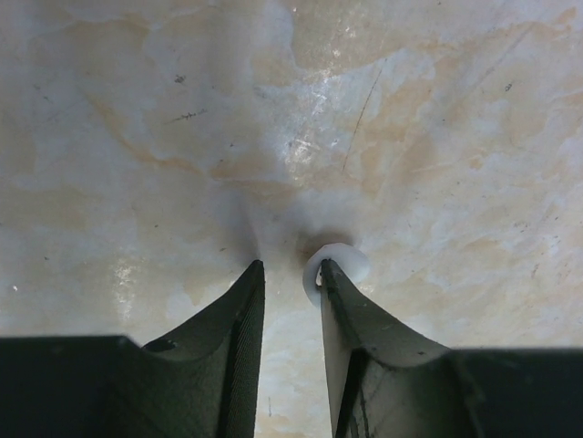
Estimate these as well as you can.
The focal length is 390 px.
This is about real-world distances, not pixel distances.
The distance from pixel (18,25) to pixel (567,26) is 0.16 m.
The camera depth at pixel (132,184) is 0.12 m.
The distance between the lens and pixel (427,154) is 0.14 m.
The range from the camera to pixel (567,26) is 0.13 m.
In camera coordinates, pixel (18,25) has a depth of 0.09 m.
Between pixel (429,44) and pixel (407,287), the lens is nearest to pixel (429,44).
